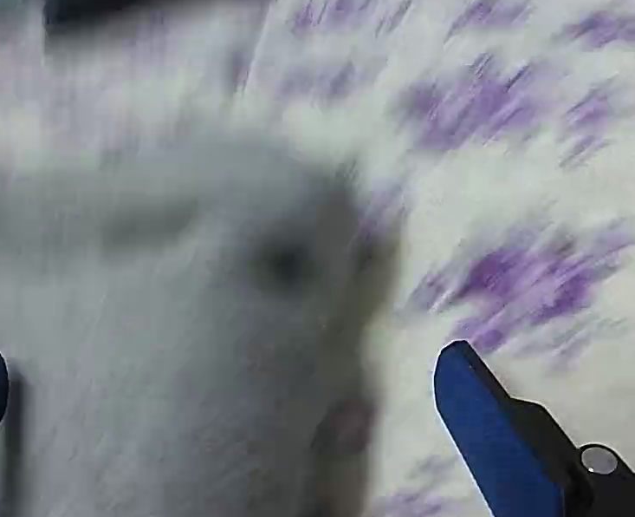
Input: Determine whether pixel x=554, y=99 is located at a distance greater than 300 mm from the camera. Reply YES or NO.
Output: NO
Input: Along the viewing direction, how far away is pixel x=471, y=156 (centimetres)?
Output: 18.7 cm
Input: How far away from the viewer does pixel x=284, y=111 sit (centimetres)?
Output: 24.0 cm
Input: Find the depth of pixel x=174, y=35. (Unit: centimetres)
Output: 35.9 cm
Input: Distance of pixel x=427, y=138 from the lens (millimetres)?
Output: 200 mm
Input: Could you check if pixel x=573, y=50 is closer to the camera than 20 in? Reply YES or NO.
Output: YES
